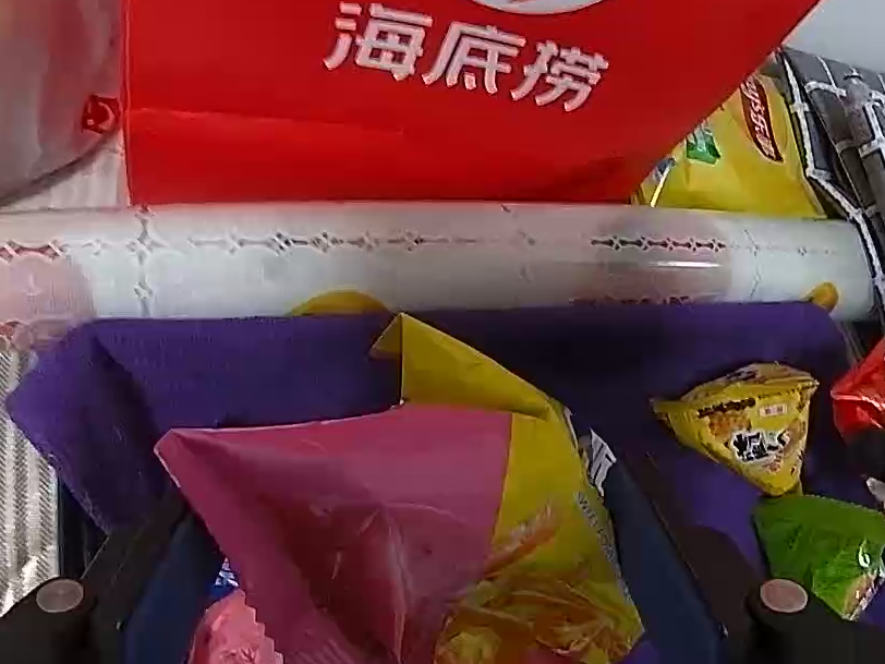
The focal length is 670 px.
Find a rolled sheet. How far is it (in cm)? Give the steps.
Location: (215, 253)
Edge pixels: (216, 206), (220, 316)
Size in pixels = √((220 - 216)² + (316 - 206)²) = 110 px
True size ≈ 3.3 cm
Depth = focal length · true size / size in pixels = 670 · 3.3 / 110 = 20.1 cm
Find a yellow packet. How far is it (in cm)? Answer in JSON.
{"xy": [749, 427], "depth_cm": 23.5}
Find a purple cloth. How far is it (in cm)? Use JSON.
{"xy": [237, 362], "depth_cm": 19.6}
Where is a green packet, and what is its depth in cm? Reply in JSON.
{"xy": [825, 547], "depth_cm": 20.8}
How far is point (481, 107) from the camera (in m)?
0.229
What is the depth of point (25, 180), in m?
0.215
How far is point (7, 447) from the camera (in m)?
0.182
